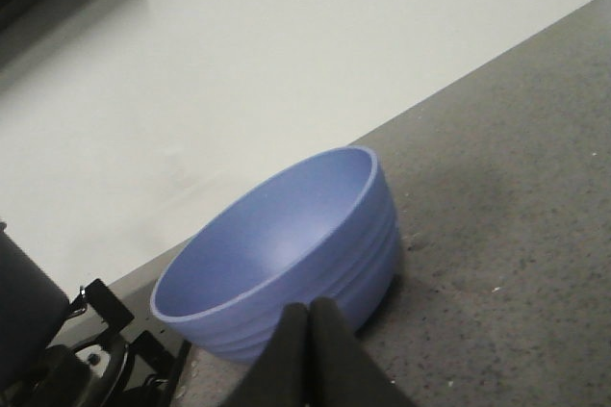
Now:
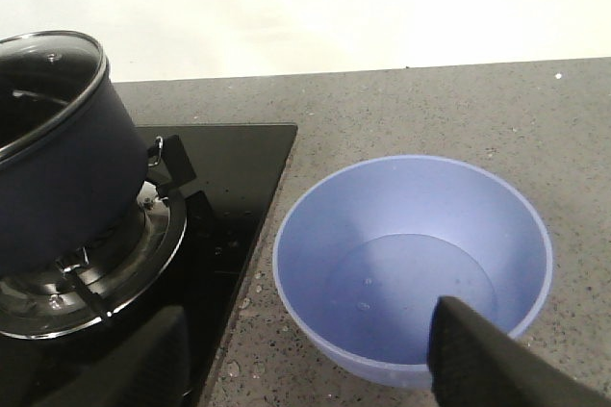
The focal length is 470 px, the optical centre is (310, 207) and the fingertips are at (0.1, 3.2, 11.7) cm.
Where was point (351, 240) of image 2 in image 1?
[260, 279]
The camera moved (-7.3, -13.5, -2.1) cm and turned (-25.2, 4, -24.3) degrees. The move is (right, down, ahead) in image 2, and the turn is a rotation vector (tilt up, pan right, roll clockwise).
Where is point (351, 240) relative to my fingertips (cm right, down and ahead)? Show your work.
Same point in image 1: (260, 279)
Lens distortion: small
With the camera's turn undone = (260, 279) rotated by (25.2, -4, 24.3) degrees = (243, 37)
Parallax in y = 37 - 240 = -203 px
Pixels from centre = 37 - 207 = -170 px
Depth = (focal length * move down - pixels from centre * move ahead) / parallax = (470 * (-13.5) - (-170) * (-2.1)) / (-203) = (-6345 - 357) / (-203) = -6702 / (-203) = 33.0 cm
Right of the camera = (x - centre x) * depth / focal length = (351 - 310) * 33.0 / 470 = 2.9 cm
Down from the camera = (y - centre y) * depth / focal length = (240 - 207) * 33.0 / 470 = 2.3 cm
Offset = (right, down, depth) - fingertips = (2.9, 2.3, 33.0) - (0.1, 3.2, 11.7) = (2.8, -0.9, 21.3) cm
Would closing now pinch that exact spot? no
